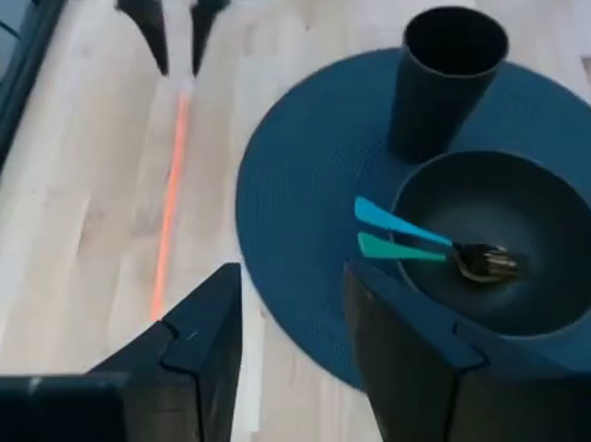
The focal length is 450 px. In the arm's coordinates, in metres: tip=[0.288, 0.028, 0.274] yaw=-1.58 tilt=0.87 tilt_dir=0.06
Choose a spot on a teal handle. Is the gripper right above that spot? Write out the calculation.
Teal handle: at (371, 214)
Where the gripper would land: (292, 399)
Error right in the image ≈ 0.062 m
Error up in the image ≈ 0.113 m
Image right, in the arm's axes = (cos(yaw), sin(yaw)) = (cos(-1.58), sin(-1.58)) = (-0.009, -1.000)
Image up, in the arm's axes = (-sin(yaw), cos(yaw)) = (1.000, -0.009)
Move = error right × image right + error up × image up = 0.062 × (-0.009, -1.000) + 0.113 × (1.000, -0.009) = (0.112, -0.063) m
Goal = tip + move = (0.288, 0.028) + (0.112, -0.063) = (0.400, -0.035) m
Length of the move = √(0.112² + (-0.063)²) = 0.129 m
Lined up (within 0.02 m)? 0.129 ≥ 0.02, so no
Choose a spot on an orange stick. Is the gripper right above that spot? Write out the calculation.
Orange stick: at (169, 206)
Where the gripper would land: (292, 399)
Error right in the image ≈ -0.116 m
Error up in the image ≈ 0.180 m
Image right, in the arm's axes = (cos(yaw), sin(yaw)) = (cos(-1.58), sin(-1.58)) = (-0.009, -1.000)
Image up, in the arm's axes = (-sin(yaw), cos(yaw)) = (1.000, -0.009)
Move = error right × image right + error up × image up = -0.116 × (-0.009, -1.000) + 0.180 × (1.000, -0.009) = (0.181, 0.114) m
Goal = tip + move = (0.288, 0.028) + (0.181, 0.114) = (0.469, 0.142) m
Length of the move = √(0.181² + 0.114²) = 0.214 m
Lined up (within 0.02 m)? 0.214 ≥ 0.02, so no
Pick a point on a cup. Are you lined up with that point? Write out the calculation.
Cup: at (454, 36)
Where the gripper would land: (292, 399)
Error right in the image ≈ 0.146 m
Error up in the image ≈ 0.261 m
Image right, in the arm's axes = (cos(yaw), sin(yaw)) = (cos(-1.58), sin(-1.58)) = (-0.009, -1.000)
Image up, in the arm's axes = (-sin(yaw), cos(yaw)) = (1.000, -0.009)
Move = error right × image right + error up × image up = 0.146 × (-0.009, -1.000) + 0.261 × (1.000, -0.009) = (0.260, -0.148) m
Goal = tip + move = (0.288, 0.028) + (0.260, -0.148) = (0.548, -0.120) m
Length of the move = √(0.260² + (-0.148)²) = 0.299 m
Lined up (within 0.02 m)? 0.299 ≥ 0.02, so no
